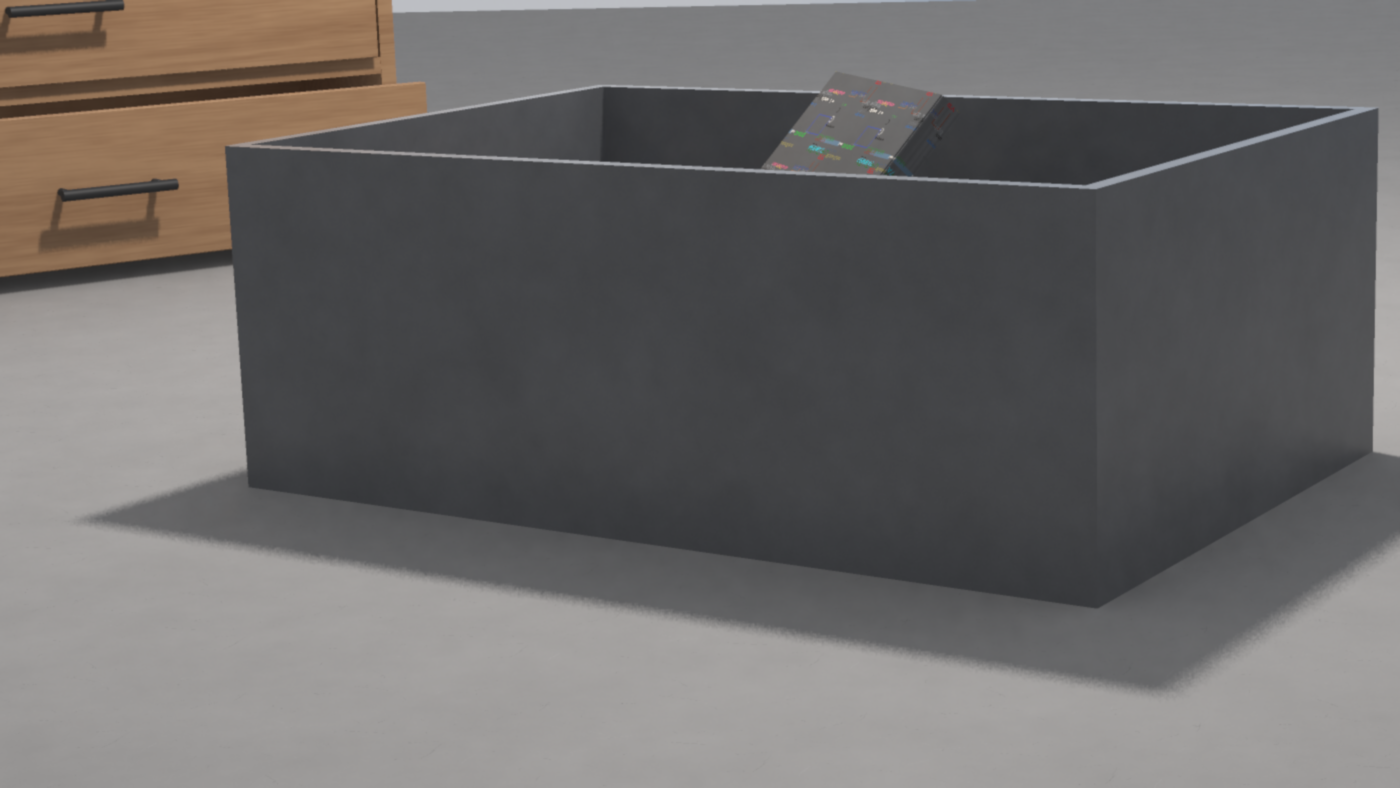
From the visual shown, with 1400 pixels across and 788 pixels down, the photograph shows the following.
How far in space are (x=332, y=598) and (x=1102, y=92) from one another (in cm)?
272.9

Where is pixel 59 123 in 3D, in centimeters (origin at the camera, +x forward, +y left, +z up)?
(253.6, 59.7, 25.2)

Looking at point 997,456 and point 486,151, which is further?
point 486,151

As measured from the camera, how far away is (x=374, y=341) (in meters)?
1.66

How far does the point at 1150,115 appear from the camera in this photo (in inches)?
69.71

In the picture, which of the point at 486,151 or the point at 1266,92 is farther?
the point at 1266,92

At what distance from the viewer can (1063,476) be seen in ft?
4.64

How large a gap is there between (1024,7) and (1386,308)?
373.1cm

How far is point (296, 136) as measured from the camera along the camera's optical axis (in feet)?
5.72

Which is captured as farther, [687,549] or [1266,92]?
[1266,92]

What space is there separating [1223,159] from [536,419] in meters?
0.42

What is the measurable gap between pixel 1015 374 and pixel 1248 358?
20.4cm

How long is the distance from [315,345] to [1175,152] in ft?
1.86

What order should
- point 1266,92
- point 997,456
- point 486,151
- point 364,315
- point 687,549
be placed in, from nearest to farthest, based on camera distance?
point 997,456 < point 687,549 < point 364,315 < point 486,151 < point 1266,92

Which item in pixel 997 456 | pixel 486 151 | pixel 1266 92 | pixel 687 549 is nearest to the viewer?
pixel 997 456

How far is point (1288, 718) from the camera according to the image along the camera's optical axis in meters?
1.24

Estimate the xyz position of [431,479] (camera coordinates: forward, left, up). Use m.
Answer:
(1.659, 0.164, -0.052)

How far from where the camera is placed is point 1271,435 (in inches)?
62.80

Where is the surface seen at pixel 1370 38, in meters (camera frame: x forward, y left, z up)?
(4.803, -1.184, 0.628)

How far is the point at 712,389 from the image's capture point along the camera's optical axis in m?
1.53

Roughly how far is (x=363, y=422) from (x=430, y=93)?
2756 mm

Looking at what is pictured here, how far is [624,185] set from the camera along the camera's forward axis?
5.039 ft

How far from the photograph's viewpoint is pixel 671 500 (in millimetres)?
1559
